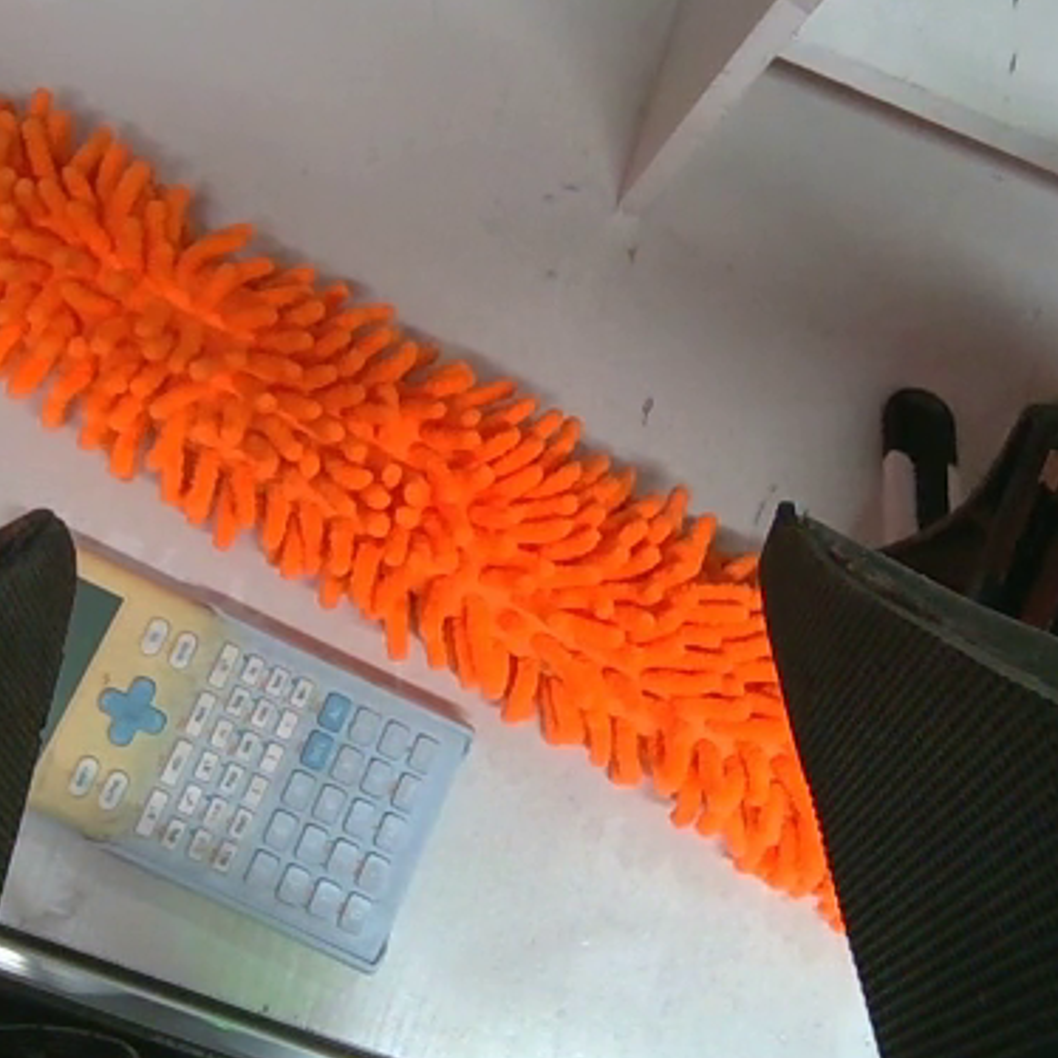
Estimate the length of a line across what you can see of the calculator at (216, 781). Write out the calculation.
Physical size ~ 8.2 cm
Opposite edges: (172, 878), (286, 629)
Size in the image = sqrt((286 - 172)**2 + (878 - 629)**2) = 274 px
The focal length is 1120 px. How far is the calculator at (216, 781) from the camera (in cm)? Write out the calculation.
Distance from the camera = focal length * physical size / size in the image = 1120 * 8.2 / 274 = 33.5 cm
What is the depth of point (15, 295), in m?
0.35
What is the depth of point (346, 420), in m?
0.36
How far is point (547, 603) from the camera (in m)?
0.36
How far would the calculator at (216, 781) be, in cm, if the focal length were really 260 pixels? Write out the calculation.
Distance from the camera = focal length * physical size / size in the image = 260 * 8.2 / 274 = 7.8 cm
